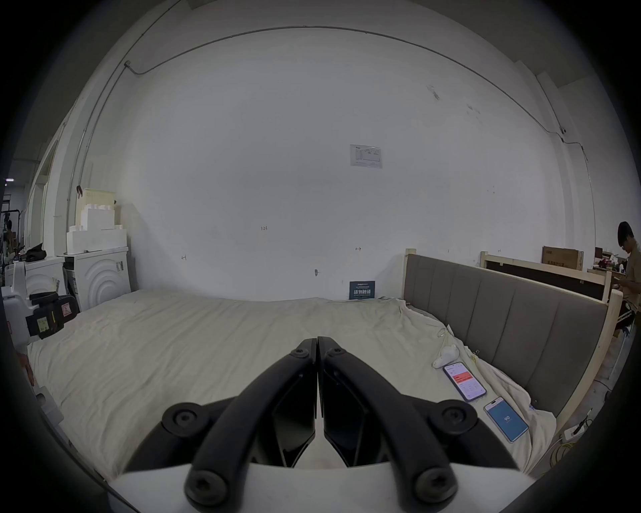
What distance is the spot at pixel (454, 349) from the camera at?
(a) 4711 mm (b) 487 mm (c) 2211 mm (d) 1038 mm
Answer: (b)
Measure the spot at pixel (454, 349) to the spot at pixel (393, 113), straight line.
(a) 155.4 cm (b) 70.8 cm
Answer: (a)
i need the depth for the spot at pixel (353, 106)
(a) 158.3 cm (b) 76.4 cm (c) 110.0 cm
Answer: (c)
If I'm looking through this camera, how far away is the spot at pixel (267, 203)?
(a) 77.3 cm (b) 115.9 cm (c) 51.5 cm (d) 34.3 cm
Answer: (b)
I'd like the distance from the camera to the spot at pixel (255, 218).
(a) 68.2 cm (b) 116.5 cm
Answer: (b)
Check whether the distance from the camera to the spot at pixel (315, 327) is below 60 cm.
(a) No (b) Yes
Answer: (a)
